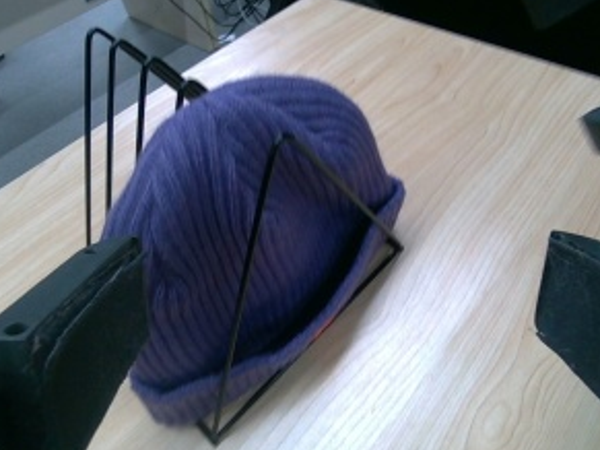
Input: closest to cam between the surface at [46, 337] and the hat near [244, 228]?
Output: The surface at [46, 337].
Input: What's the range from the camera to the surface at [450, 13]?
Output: 141 cm.
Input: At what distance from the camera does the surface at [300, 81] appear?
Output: 21 cm.
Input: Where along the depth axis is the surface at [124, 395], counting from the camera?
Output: 30 cm.
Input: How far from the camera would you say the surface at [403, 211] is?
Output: 37 cm.
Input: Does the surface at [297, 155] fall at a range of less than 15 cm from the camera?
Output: Nope.
